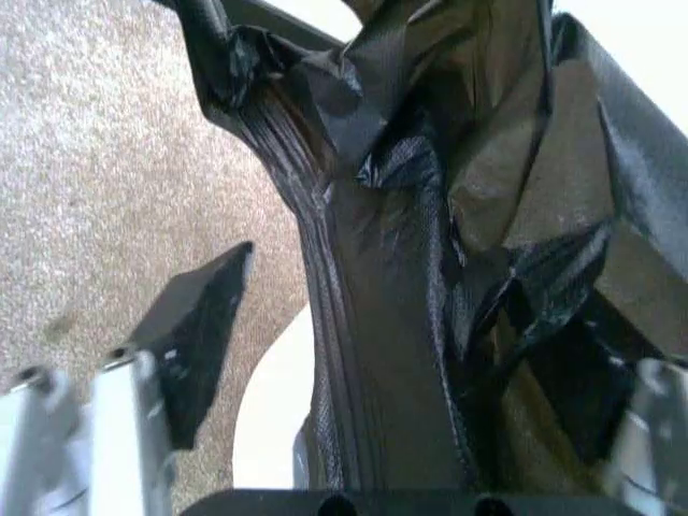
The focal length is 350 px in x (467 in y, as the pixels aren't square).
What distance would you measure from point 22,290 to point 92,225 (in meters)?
0.064

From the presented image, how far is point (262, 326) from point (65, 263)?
7.06 inches

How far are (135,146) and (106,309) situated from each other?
132mm

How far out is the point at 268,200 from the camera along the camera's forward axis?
433 mm

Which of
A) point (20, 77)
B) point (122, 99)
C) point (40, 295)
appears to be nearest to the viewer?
point (40, 295)

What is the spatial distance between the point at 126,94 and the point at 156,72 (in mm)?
44

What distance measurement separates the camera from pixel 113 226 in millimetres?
320

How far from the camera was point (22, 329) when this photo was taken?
0.261 metres

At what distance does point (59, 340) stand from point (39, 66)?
200 millimetres

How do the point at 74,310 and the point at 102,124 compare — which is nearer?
the point at 74,310

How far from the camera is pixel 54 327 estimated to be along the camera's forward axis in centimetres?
27.3

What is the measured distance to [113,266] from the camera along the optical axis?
310 mm

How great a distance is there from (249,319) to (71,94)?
0.780 feet

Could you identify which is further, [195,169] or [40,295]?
[195,169]

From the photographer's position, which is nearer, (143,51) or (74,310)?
(74,310)

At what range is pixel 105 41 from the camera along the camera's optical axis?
36.9cm

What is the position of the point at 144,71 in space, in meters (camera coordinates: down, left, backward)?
(-0.161, 0.222, -0.386)

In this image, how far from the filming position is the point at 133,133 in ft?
1.173

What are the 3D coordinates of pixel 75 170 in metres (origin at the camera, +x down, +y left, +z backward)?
(-0.063, 0.245, -0.314)

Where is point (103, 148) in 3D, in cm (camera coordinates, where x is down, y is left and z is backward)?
(-8.3, 23.3, -33.5)

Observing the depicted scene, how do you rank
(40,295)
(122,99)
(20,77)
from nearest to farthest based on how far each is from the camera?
1. (40,295)
2. (20,77)
3. (122,99)

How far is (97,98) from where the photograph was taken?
34.5 cm

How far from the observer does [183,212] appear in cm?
36.5
